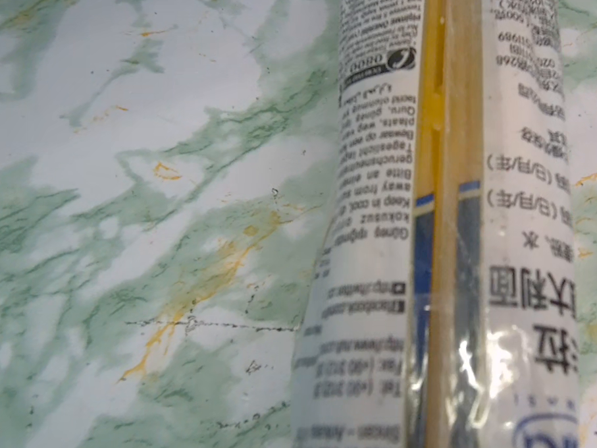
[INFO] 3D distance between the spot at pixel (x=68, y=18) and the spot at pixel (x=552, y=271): 10.1 in
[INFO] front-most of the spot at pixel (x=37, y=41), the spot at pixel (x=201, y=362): the spot at pixel (x=201, y=362)
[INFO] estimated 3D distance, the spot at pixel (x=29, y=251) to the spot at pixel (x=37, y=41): 3.9 in
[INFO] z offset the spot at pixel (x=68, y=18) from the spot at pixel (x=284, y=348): 3.1 in
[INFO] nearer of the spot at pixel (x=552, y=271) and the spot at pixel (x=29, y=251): the spot at pixel (x=552, y=271)
